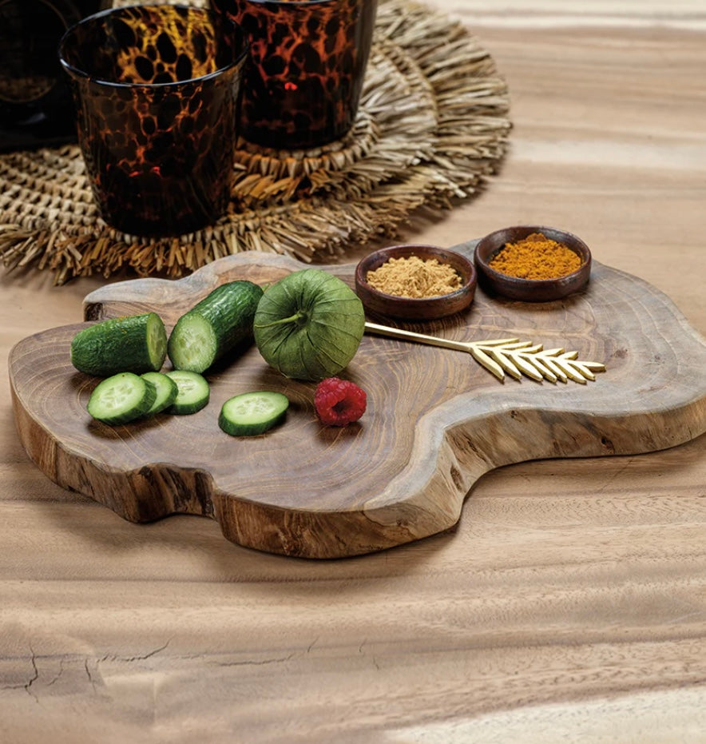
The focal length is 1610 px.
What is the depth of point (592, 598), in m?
0.659
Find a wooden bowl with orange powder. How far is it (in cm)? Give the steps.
Position in the image: (533, 263)
Endpoints: (474, 260), (590, 265)
Apparent span = √((590 − 474)² + (265 − 260)²) = 116 px
True span ≈ 5.7 cm
Depth = focal length × true span / apparent span = 1610 × 5.7 / 116 = 79.1 cm
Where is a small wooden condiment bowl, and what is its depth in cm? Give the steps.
Position in the image: (413, 303)
Endpoints: (355, 284), (475, 285)
Apparent span = √((475 − 355)² + (285 − 284)²) = 120 px
True span ≈ 5.7 cm
Depth = focal length × true span / apparent span = 1610 × 5.7 / 120 = 76.5 cm
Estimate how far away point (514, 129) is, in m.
0.967
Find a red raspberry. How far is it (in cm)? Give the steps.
Position in the image: (339, 401)
Endpoints: (314, 394), (364, 409)
Apparent span = √((364 − 314)² + (409 − 394)²) = 52 px
True span ≈ 2.3 cm
Depth = focal length × true span / apparent span = 1610 × 2.3 / 52 = 71.2 cm
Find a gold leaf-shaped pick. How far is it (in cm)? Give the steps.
Position in the image: (509, 356)
Endpoints: (365, 328), (604, 371)
Apparent span = √((604 − 365)² + (371 − 328)²) = 243 px
True span ≈ 11.2 cm
Depth = focal length × true span / apparent span = 1610 × 11.2 / 243 = 74.2 cm
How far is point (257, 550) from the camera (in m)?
0.678
